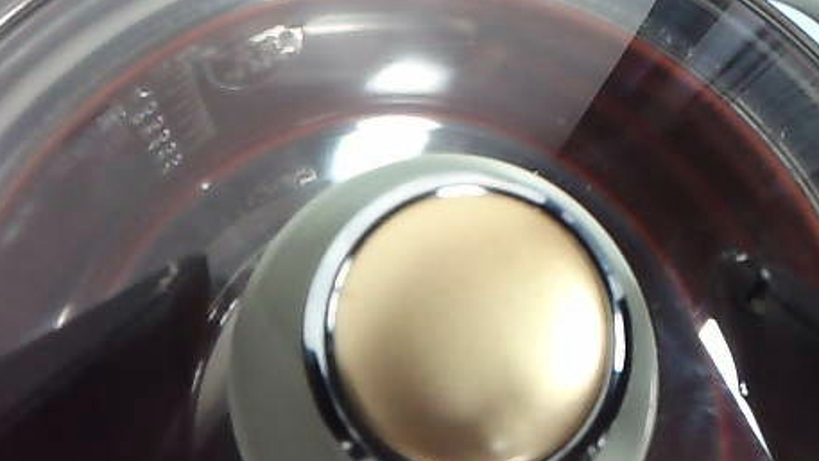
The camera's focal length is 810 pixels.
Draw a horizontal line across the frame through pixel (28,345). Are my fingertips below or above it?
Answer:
above
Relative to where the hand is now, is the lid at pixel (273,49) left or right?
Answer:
left
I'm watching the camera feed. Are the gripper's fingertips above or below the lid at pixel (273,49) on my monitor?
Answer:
below
